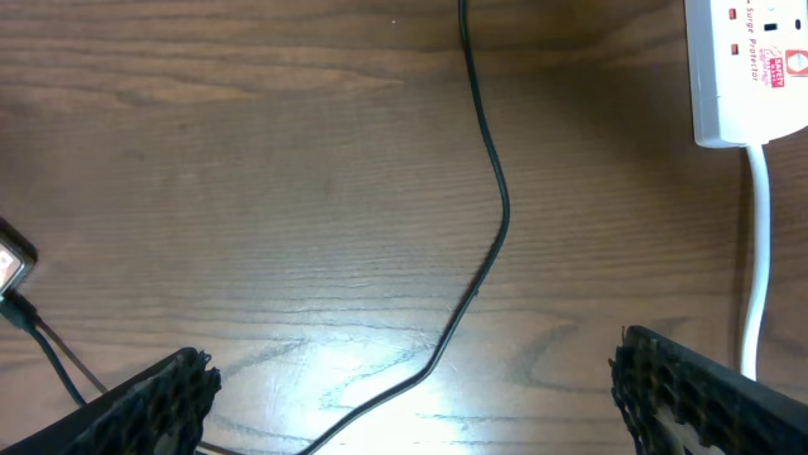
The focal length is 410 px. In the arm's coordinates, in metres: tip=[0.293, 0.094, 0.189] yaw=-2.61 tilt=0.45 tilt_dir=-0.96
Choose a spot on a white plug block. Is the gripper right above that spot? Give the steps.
White plug block: at (748, 33)
Spot straight below the gripper: (411, 279)
Error right in the picture ~ 0.211 m
Error up in the picture ~ 0.159 m
Picture right, in the arm's axes = (cos(yaw), sin(yaw)) = (cos(-2.61), sin(-2.61)) = (-0.862, -0.507)
Picture up, in the arm's axes = (-sin(yaw), cos(yaw)) = (0.507, -0.862)
Move = error right * picture right + error up * picture up = 0.211 * (-0.862, -0.507) + 0.159 * (0.507, -0.862) = (-0.101, -0.244) m
New position = tip + move = (0.293, 0.094) + (-0.101, -0.244) = (0.192, -0.150) m
Length of the move = sqrt((-0.101)**2 + (-0.244)**2) = 0.264 m
Lined up (within 0.02 m)? 0.264 >= 0.02, so no
